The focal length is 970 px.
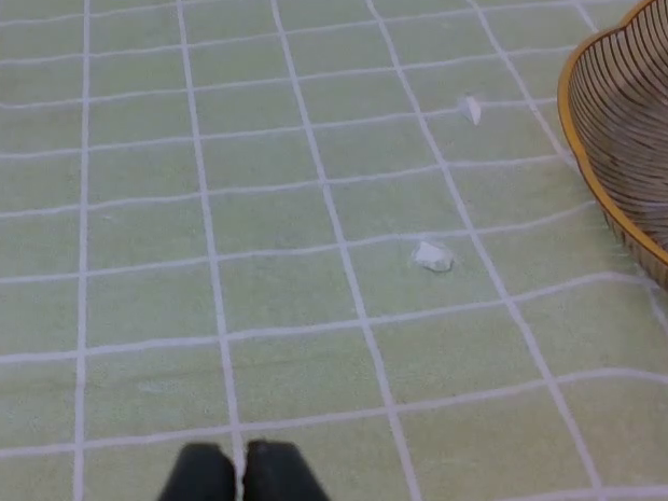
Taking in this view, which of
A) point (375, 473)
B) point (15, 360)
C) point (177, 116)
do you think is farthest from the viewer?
point (177, 116)

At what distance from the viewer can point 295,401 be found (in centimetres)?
30.9

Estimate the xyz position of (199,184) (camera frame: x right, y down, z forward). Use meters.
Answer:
(-0.055, -0.027, 0.397)

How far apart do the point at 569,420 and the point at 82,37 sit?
1.048ft

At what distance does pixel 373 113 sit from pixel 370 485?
0.20 m

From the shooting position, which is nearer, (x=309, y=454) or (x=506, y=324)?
(x=309, y=454)

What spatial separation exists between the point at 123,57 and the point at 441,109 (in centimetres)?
15.9

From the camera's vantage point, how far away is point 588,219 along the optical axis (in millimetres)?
383

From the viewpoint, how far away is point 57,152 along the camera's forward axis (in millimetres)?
414

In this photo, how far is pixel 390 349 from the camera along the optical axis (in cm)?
32.7

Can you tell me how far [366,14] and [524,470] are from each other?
0.29 metres

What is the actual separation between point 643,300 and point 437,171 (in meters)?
0.10

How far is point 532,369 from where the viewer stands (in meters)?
0.32

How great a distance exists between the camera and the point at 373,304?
0.34m

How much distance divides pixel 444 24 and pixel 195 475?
429mm

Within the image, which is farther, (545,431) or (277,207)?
(277,207)

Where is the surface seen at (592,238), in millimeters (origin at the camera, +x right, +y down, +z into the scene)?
(94, -4, 374)

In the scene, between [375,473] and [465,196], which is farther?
[465,196]

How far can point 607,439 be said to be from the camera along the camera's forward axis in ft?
0.99

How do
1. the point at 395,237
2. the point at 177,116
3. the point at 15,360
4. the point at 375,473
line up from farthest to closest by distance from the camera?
the point at 177,116, the point at 395,237, the point at 15,360, the point at 375,473

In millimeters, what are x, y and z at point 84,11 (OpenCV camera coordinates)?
(-134, -129, 516)

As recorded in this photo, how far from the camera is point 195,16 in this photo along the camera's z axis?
511 millimetres

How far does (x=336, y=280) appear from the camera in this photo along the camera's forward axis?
1.159ft
